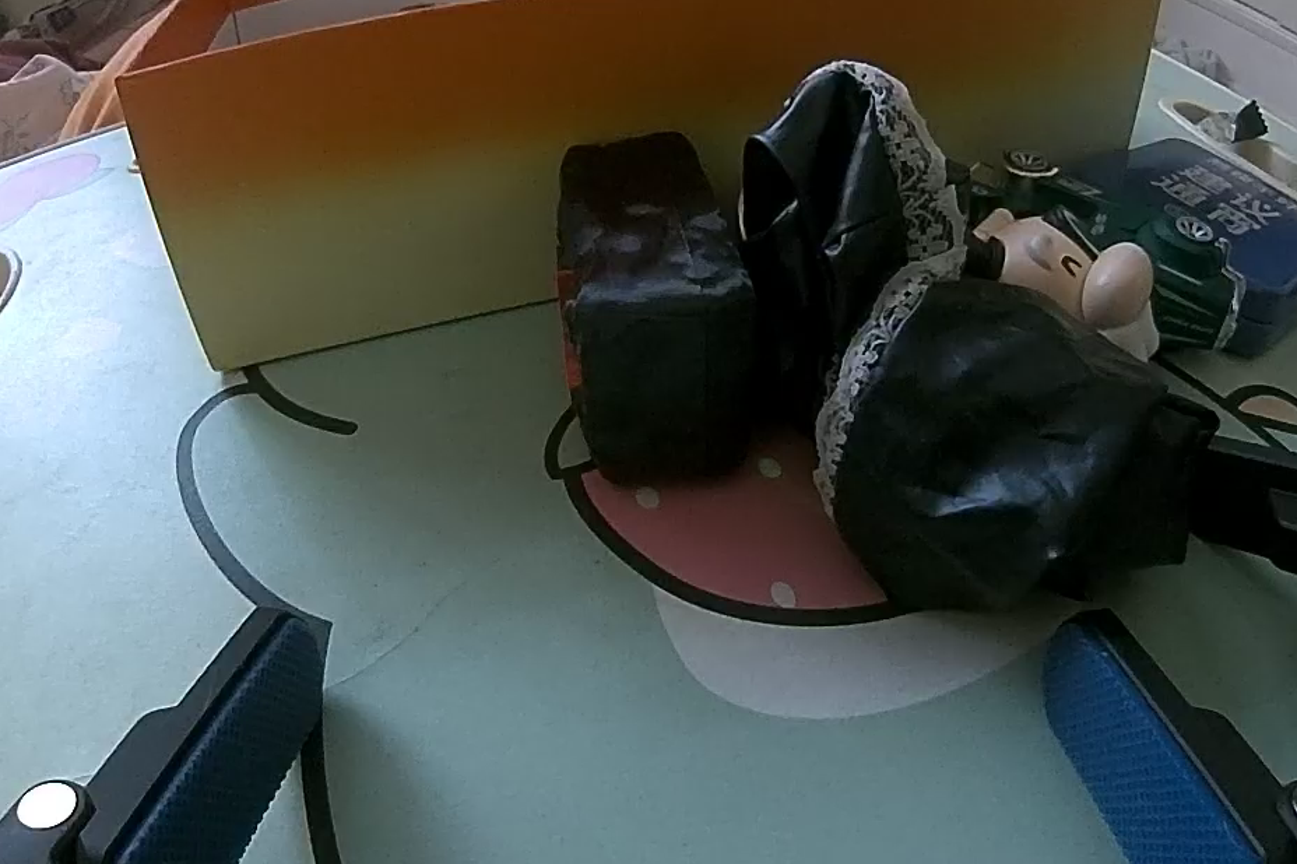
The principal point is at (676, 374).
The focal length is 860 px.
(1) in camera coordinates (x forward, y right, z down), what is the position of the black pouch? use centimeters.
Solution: (12.2, -0.3, -0.6)
